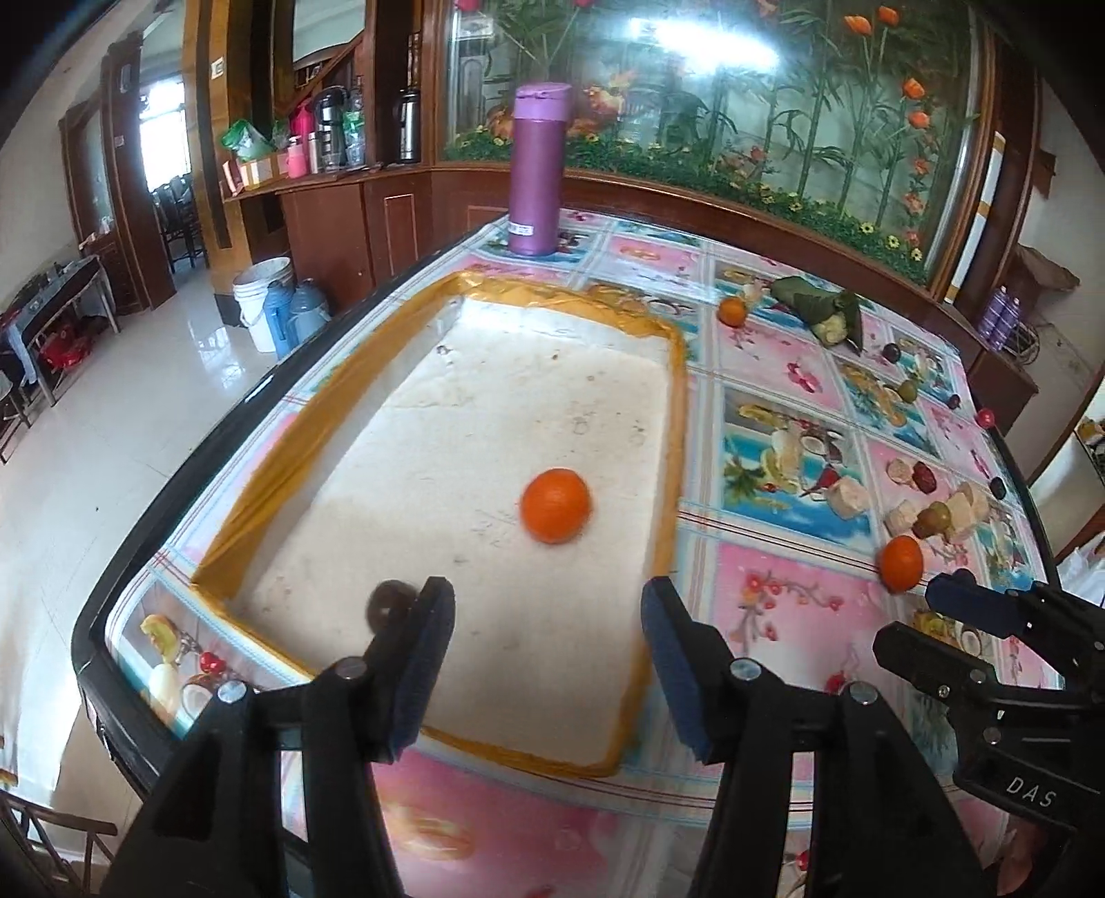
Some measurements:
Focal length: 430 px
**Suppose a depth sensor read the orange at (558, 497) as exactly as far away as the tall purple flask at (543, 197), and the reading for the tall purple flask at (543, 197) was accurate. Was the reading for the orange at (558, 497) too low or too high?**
Too high.

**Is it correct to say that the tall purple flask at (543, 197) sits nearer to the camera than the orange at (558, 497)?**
No.

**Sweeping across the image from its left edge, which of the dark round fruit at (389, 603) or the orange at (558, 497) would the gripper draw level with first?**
The dark round fruit.

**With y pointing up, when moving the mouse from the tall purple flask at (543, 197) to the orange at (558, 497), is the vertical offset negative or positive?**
Negative.

